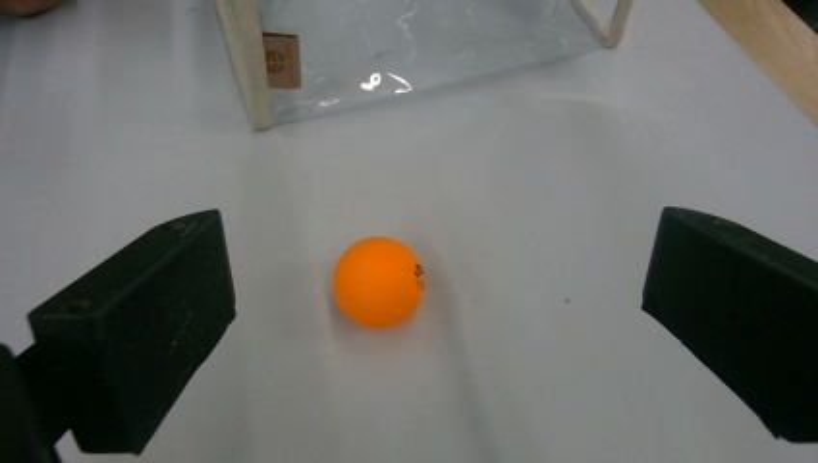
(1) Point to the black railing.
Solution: Black railing not visible.
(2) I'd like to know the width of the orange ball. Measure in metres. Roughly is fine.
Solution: 0.04m.
